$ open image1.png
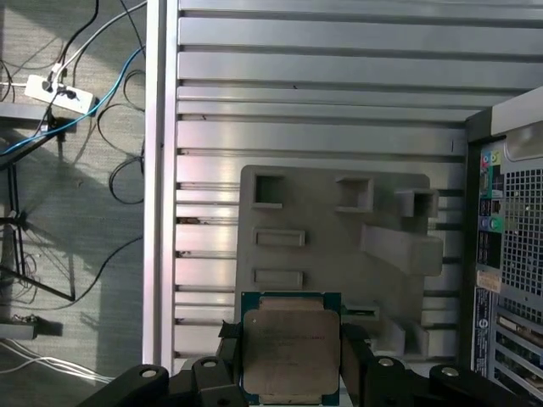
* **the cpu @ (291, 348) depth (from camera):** 15 cm
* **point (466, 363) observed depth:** 38 cm
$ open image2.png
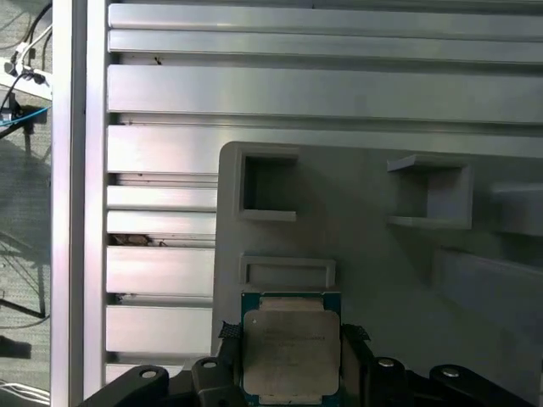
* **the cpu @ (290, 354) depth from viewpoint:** 15 cm
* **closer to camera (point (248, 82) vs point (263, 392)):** point (263, 392)
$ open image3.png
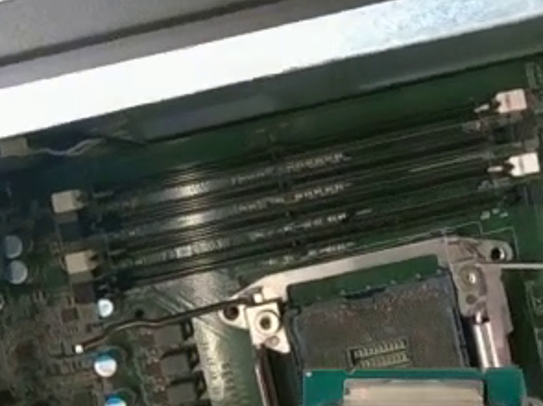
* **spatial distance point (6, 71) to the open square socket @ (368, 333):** 17 cm
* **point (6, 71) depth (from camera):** 11 cm
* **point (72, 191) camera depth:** 25 cm
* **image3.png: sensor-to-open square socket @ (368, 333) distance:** 25 cm
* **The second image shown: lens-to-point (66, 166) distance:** 22 cm
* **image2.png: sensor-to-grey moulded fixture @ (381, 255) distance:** 22 cm
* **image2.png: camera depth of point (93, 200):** 22 cm
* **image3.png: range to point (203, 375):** 26 cm
